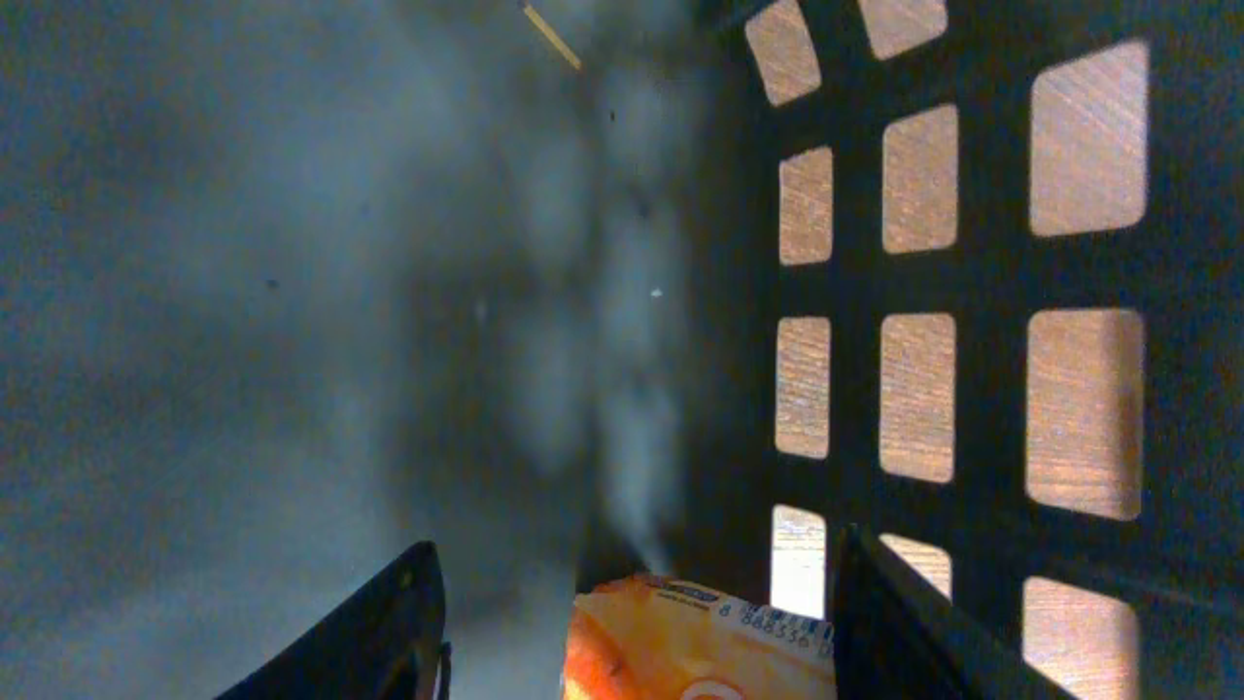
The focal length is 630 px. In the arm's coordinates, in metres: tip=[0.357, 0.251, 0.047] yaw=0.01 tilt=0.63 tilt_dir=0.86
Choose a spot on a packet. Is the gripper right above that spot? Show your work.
Packet: at (671, 642)
Spot straight below the gripper: (552, 525)
Gap right in the picture: about 0.009 m
Gap up in the picture: about -0.011 m
Picture right, in the arm's axes = (cos(yaw), sin(yaw)) = (cos(0.01), sin(0.01)) = (1.000, 0.010)
Picture up, in the arm's axes = (-sin(yaw), cos(yaw)) = (-0.010, 1.000)
Move = gap right * picture right + gap up * picture up = 0.009 * (1.000, 0.010) + (-0.011) * (-0.010, 1.000) = (0.009, -0.011) m
Goal = tip + move = (0.357, 0.251) + (0.009, -0.011) = (0.366, 0.240) m
Distance to move = sqrt(0.009^2 + (-0.011)^2) = 0.014 m
Lined up (within 0.02 m)? 0.014 < 0.02, so yes
